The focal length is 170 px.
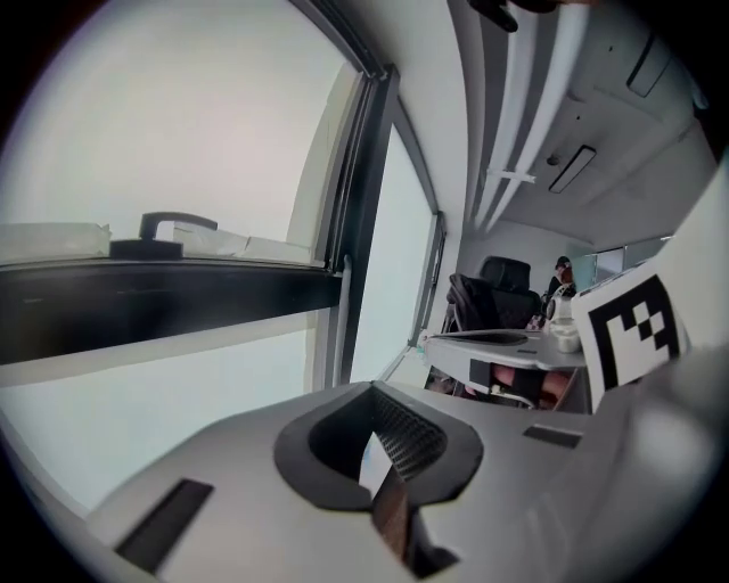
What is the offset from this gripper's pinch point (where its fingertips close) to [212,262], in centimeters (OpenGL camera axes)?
(-24.4, 10.1, -10.1)

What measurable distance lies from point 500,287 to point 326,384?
1016 mm

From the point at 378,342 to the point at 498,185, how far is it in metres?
1.81

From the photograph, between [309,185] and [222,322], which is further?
[309,185]

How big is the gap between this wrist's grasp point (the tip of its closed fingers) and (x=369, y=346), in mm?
924

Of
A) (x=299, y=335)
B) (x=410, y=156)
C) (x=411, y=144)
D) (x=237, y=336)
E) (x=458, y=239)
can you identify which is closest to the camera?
(x=237, y=336)

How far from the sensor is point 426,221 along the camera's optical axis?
5.515 ft

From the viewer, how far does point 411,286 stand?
5.464ft

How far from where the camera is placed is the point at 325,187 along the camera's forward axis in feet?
1.40

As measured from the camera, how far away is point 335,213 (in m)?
0.42

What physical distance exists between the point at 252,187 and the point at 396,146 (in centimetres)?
85.1

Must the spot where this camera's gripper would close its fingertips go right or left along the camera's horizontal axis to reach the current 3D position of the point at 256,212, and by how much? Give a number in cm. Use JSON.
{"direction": "left", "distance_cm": 23.2}

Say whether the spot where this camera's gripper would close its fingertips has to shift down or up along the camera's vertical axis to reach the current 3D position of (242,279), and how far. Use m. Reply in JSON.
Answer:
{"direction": "up", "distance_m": 0.076}

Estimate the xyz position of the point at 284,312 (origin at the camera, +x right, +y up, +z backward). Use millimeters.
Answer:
(-173, -41, -343)

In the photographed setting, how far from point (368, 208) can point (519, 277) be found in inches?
37.52

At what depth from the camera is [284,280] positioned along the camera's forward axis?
32.7 centimetres

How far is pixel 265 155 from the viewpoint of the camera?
0.883ft

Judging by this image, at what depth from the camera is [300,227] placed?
1.336ft

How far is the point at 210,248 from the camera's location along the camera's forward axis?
23.4 cm

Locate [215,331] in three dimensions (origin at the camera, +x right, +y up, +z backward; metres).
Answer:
(-0.287, -0.074, -0.264)

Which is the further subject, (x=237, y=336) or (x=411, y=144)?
(x=411, y=144)

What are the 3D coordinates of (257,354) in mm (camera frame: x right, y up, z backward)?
(-258, -147, -359)

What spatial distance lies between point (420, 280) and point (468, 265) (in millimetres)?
1665

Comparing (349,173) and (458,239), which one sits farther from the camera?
(458,239)

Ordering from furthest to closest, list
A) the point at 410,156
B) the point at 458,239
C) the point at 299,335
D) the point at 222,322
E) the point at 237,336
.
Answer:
the point at 458,239
the point at 410,156
the point at 299,335
the point at 237,336
the point at 222,322

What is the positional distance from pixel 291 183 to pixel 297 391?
1.988ft

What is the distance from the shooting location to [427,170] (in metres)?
1.11
